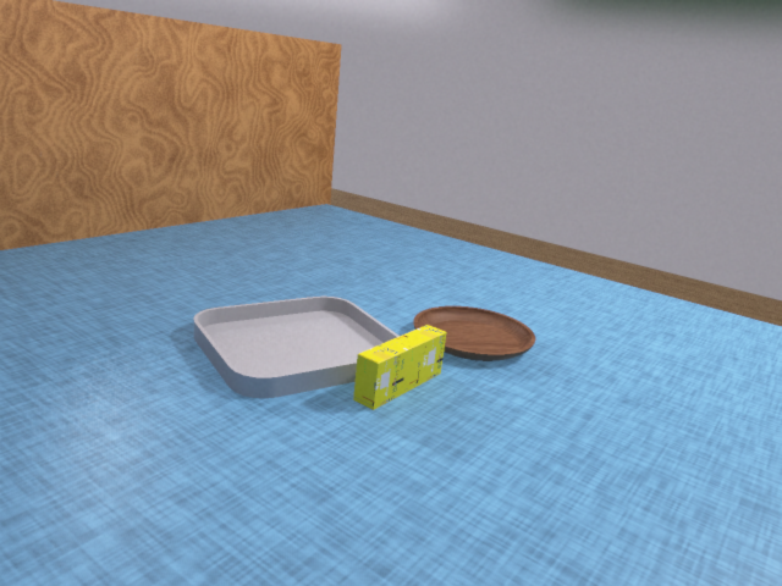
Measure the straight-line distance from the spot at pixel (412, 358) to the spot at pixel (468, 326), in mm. 191
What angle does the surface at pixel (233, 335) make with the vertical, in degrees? 90
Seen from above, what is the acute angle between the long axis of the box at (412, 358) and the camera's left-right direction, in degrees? 52
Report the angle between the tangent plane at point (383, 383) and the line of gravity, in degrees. 0
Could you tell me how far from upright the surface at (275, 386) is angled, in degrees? 0
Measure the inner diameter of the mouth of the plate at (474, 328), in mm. 131
